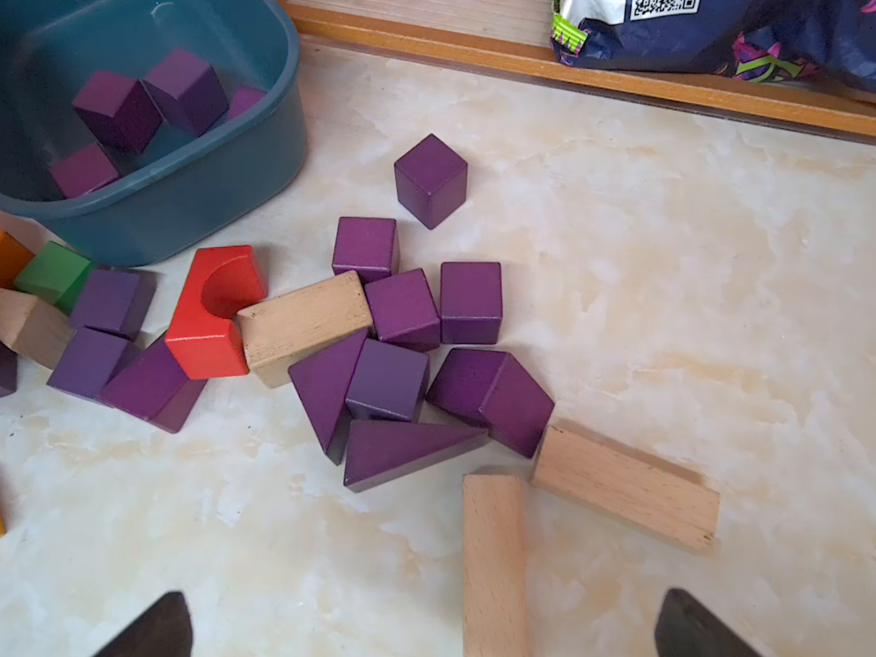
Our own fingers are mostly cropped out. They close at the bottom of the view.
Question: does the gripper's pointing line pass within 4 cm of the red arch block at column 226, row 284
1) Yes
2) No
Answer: 2

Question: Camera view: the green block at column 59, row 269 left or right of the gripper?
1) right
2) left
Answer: 2

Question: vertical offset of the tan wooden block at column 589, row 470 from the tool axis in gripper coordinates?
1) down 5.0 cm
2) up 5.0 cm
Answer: 1

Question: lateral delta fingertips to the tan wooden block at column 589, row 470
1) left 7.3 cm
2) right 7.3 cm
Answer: 2

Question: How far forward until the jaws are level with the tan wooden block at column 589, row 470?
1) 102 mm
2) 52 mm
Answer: 1

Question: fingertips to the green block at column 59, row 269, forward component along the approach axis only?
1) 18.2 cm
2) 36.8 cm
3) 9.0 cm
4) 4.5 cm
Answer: 1

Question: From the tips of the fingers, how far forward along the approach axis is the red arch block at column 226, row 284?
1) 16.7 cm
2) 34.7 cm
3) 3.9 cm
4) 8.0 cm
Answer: 1

